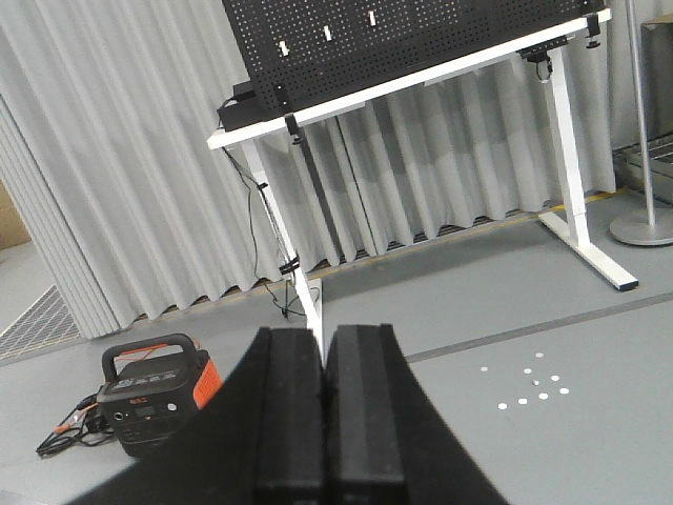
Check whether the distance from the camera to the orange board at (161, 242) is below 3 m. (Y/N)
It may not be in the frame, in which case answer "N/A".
N/A
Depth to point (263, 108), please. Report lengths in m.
Point (263, 108) sits about 1.51 m away.
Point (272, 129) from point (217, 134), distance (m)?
It's about 0.19 m.
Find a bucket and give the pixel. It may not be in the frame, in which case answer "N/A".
N/A
